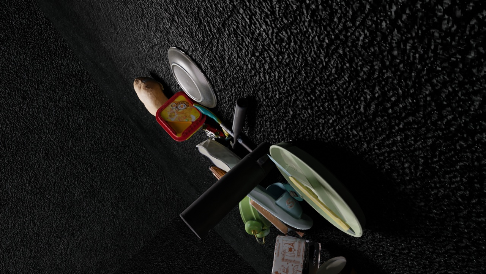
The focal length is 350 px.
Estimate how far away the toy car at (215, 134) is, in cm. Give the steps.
Edge pixels: (201, 128), (229, 140)
Real size across the view ≈ 8.5 cm
Size in pixels = √((229 - 201)² + (140 - 128)²) = 30 px
Distance from the camera = focal length · real size / size in pixels = 350 · 8.5 / 30 = 99.2 cm
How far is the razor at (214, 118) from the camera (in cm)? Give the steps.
Edge pixels: (196, 103), (232, 136)
Real size across the view ≈ 12.8 cm
Size in pixels = √((232 - 196)² + (136 - 103)²) = 49 px
Distance from the camera = focal length · real size / size in pixels = 350 · 12.8 / 49 = 91.4 cm
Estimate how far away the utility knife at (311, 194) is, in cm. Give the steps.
Edge pixels: (268, 154), (352, 232)
Real size across the view ≈ 20.9 cm
Size in pixels = √((352 - 268)² + (232 - 154)²) = 115 px
Distance from the camera = focal length · real size / size in pixels = 350 · 20.9 / 115 = 63.6 cm
